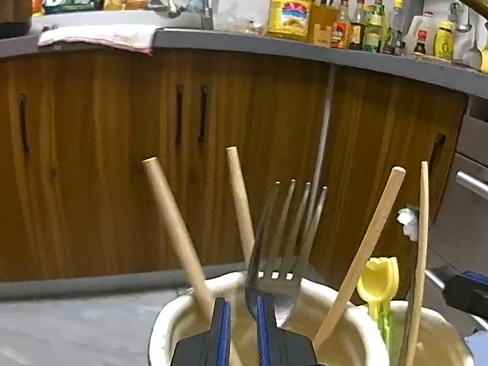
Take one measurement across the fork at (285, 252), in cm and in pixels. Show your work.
Physical size ~ 2.3 cm
Endpoints: (253, 244), (308, 258)
Apparent size = sqrt((308 - 253)**2 + (258 - 244)**2) = 57 px
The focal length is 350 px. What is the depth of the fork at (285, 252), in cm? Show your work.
Distance from the camera = focal length * physical size / apparent size = 350 * 2.3 / 57 = 14.1 cm
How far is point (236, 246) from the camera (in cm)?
113.1
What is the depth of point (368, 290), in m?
0.188
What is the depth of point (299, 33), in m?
1.210
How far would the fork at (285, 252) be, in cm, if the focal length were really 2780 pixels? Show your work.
Distance from the camera = focal length * physical size / apparent size = 2780 * 2.3 / 57 = 112.2 cm
